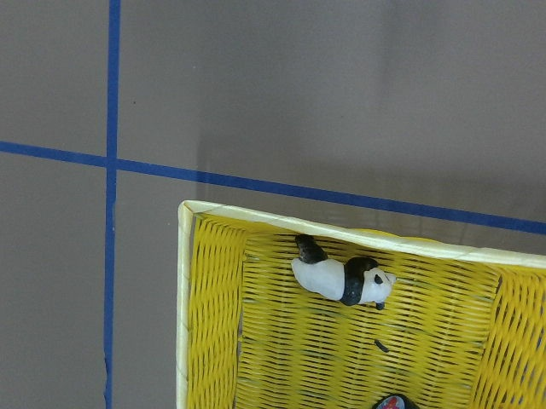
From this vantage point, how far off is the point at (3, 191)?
Approximately 38.7 centimetres.
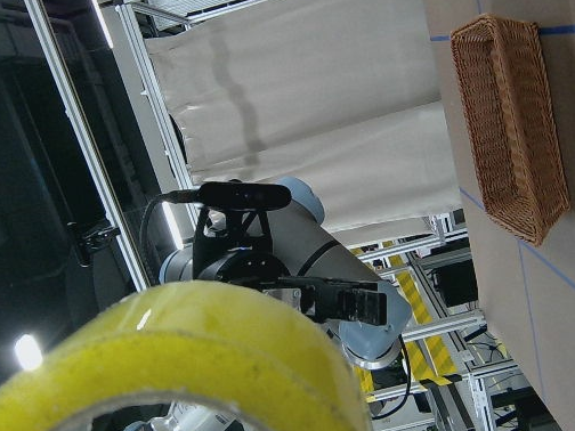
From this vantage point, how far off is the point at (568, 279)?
Approximately 83.8 centimetres.
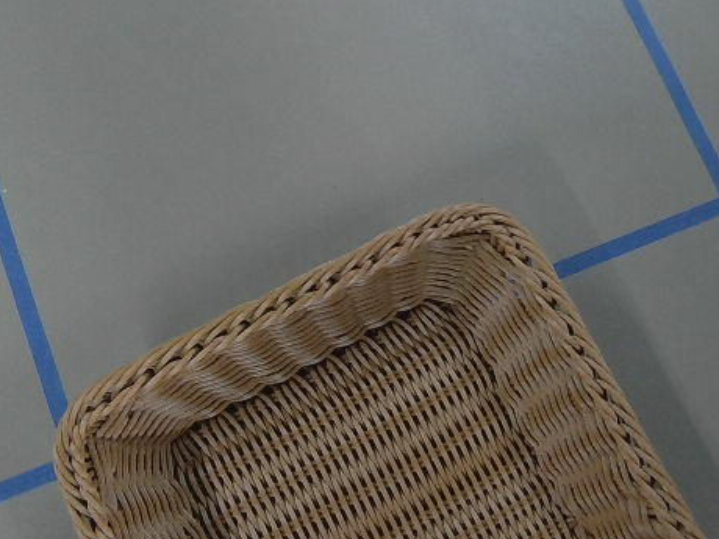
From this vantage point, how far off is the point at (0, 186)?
Approximately 41.6 centimetres.
